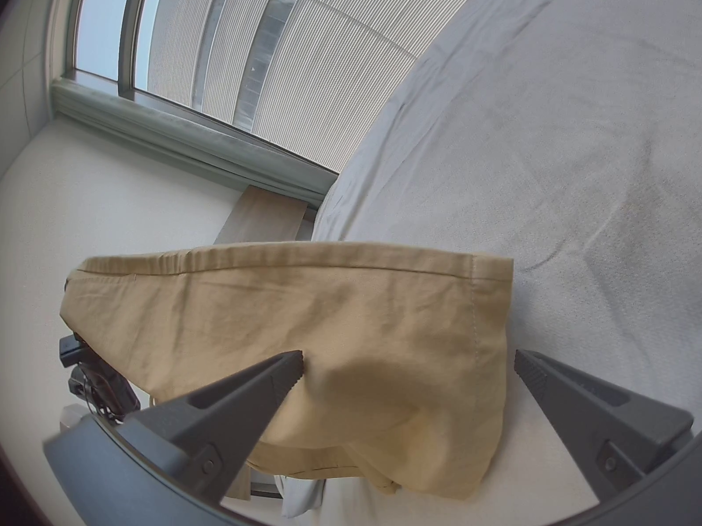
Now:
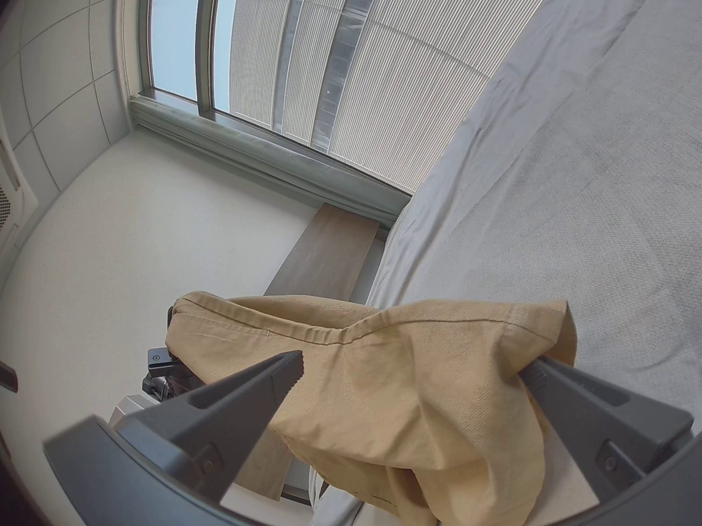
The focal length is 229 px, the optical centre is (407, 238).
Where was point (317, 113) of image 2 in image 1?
[240, 92]
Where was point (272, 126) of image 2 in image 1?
[192, 105]
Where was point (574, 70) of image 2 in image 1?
[487, 50]
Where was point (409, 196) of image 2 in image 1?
[336, 174]
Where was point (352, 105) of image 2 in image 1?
[279, 81]
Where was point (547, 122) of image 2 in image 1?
[459, 94]
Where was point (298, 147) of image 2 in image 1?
[221, 126]
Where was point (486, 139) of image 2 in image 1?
[409, 113]
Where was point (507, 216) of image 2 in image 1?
[422, 175]
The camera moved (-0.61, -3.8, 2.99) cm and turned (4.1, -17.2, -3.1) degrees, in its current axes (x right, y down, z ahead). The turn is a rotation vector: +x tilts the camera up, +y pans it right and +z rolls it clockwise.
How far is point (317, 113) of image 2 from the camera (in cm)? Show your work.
In image 1: (240, 92)
Lens distortion: too large to triangulate
Estimated depth ≈ 115.8 cm
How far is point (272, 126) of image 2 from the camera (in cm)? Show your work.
In image 1: (192, 105)
Lens distortion: too large to triangulate
Estimated depth ≈ 126.7 cm
